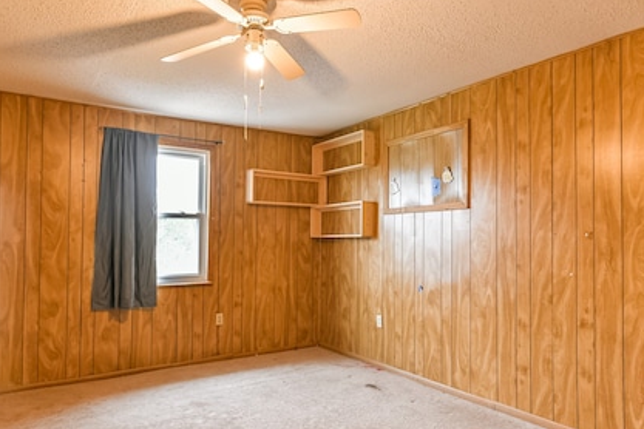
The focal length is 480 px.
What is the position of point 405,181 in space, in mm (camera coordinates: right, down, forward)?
(735, -284, 4259)

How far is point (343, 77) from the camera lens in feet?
11.5

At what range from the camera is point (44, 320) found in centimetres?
388

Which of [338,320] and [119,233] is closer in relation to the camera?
[119,233]

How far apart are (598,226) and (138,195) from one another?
359 centimetres

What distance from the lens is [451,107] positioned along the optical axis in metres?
3.83

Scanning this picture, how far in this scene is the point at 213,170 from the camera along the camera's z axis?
15.7ft

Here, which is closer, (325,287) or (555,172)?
(555,172)

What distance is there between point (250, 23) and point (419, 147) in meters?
2.19

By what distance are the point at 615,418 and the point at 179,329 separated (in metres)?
3.53

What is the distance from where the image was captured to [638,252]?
2.65 m

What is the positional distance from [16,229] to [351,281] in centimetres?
301

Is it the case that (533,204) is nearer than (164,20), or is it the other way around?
(164,20)

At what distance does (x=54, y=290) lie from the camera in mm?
3936

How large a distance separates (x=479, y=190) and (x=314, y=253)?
2.25 meters

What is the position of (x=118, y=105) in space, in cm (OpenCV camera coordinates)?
(-177, -94, 420)

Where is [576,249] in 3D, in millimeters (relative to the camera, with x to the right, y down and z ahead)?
(1558, 218, 2940)

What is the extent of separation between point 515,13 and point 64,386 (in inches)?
164

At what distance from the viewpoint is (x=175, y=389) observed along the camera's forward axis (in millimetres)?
3743

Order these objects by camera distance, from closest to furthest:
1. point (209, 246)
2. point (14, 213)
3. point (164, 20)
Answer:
point (164, 20) < point (14, 213) < point (209, 246)

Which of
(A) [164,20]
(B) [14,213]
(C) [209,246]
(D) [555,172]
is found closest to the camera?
(A) [164,20]

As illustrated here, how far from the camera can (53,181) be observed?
3979mm

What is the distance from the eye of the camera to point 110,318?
4.16m
